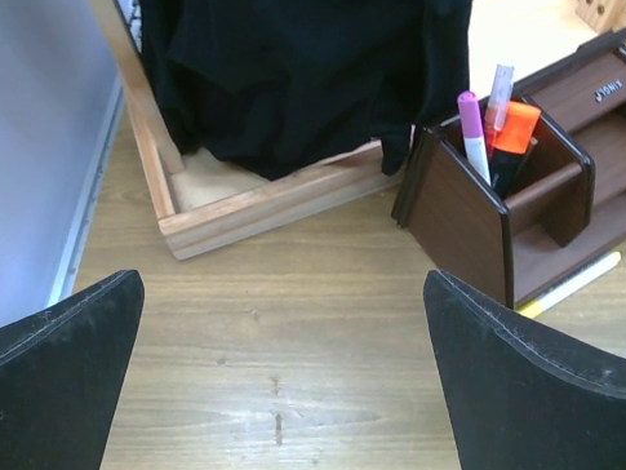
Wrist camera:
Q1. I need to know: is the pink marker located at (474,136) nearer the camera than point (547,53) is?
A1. yes

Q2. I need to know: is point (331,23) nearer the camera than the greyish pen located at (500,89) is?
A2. yes

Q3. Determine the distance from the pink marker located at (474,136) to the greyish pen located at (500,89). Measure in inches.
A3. It comes to 1.6 inches.

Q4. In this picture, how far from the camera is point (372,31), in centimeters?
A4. Maybe 30.7 centimeters.

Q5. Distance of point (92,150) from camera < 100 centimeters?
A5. yes

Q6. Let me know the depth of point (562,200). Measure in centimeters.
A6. Close to 38.4 centimeters.

